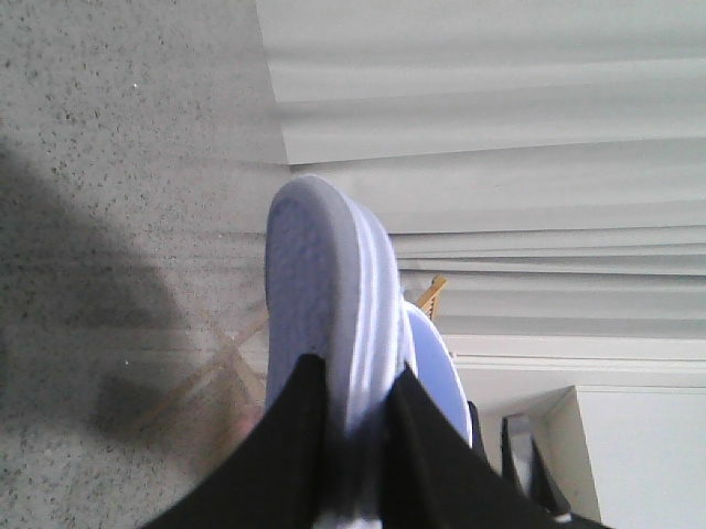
What is the distance between the camera and the spot at <320, 202>?
1: 189 mm
2: 127 mm
2

i need the depth for the spot at <366, 127>
1: 280 mm
2: 472 mm
3: 797 mm
4: 166 mm
3

Find the distance between the spot at <557, 513> and the camera.
1: 711 mm
2: 368 mm
3: 1375 mm
4: 2659 mm
2

Can you tell me which is farther away, the spot at <253, 330> or the spot at <61, 417>?
1: the spot at <61, 417>
2: the spot at <253, 330>
2

What's the spatial distance between the spot at <61, 417> and the spot at <110, 407>?
1: 48 mm
2: 31 mm
1

Give the depth of the spot at <302, 444> relative to the camera.
1: 202 mm
2: 127 mm
3: 49 mm
4: 79 mm
4

What's the range from the camera to the spot at <110, 407>?
1: 93 mm
2: 304 mm
3: 550 mm
4: 168 mm
2

